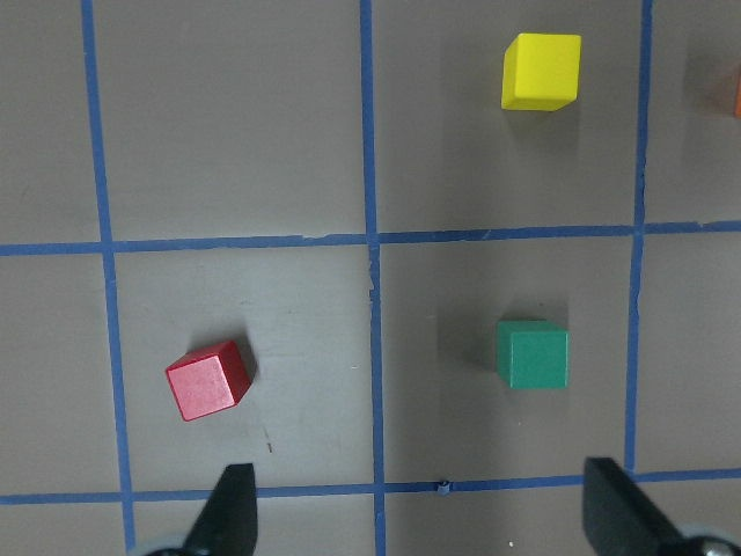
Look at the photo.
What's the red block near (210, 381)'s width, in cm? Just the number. 6.5
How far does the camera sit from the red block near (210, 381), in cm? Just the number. 44.3
